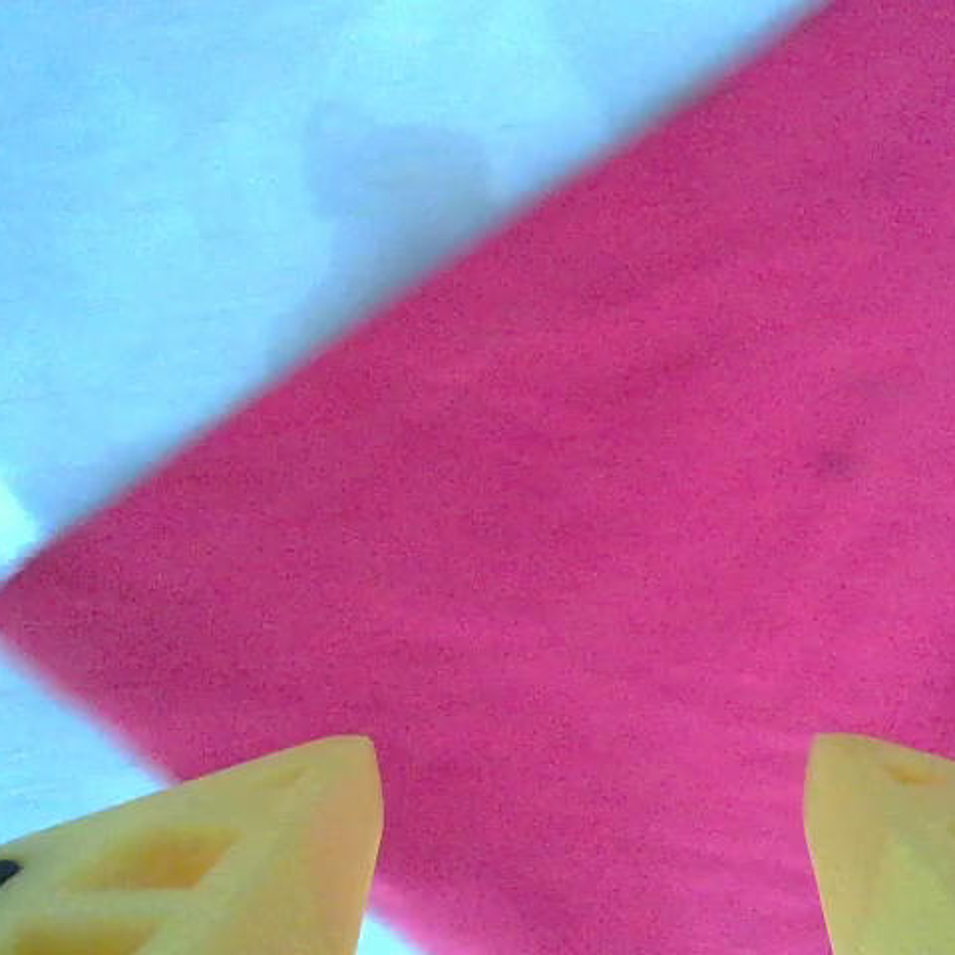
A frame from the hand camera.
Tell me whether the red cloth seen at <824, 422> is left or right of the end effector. right
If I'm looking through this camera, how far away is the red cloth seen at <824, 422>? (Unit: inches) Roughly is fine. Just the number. 7
